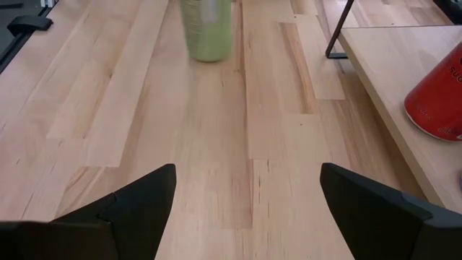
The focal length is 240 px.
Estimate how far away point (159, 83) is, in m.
0.314
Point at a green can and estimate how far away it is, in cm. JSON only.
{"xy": [207, 29], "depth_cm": 29.9}
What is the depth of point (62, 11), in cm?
40.1
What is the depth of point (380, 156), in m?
0.264
